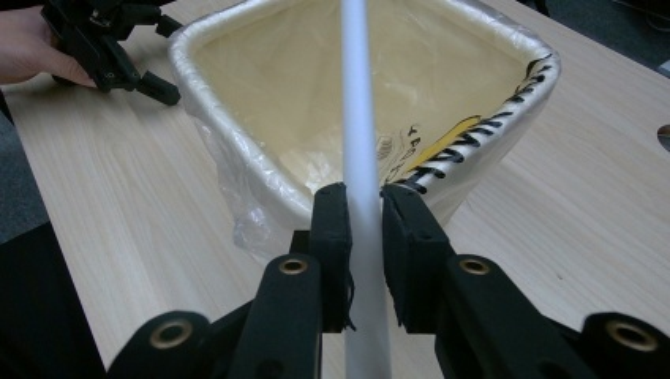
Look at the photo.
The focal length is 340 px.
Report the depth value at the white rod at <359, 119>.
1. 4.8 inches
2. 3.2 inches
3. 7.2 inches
1
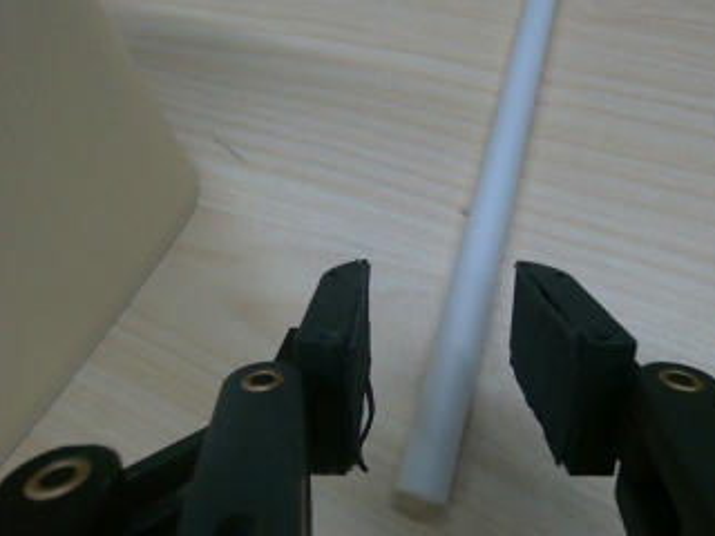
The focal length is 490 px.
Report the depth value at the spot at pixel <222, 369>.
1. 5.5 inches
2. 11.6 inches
1
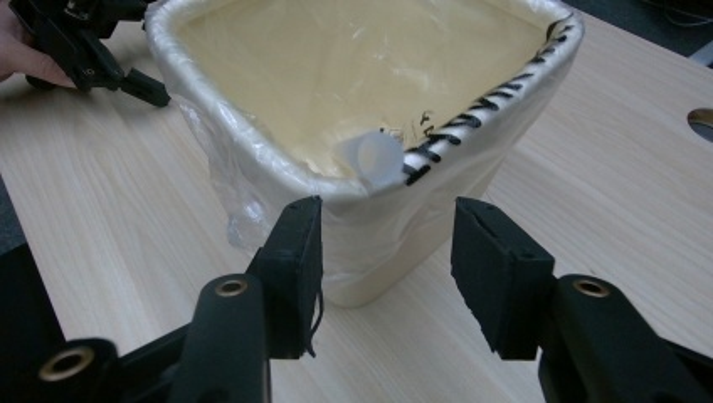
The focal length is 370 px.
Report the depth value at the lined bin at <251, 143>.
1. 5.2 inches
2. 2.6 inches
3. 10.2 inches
1
